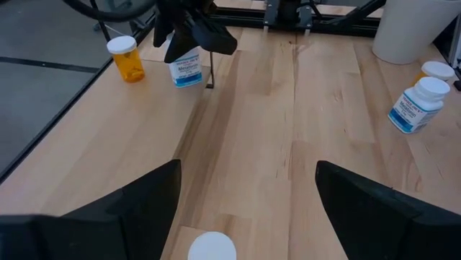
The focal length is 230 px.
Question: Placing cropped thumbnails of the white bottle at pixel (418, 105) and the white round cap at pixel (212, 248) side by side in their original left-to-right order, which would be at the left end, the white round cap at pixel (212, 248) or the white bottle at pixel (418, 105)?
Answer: The white round cap

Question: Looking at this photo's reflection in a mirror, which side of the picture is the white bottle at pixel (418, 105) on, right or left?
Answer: Left

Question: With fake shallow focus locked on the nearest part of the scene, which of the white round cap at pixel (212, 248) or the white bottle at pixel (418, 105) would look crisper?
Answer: The white round cap

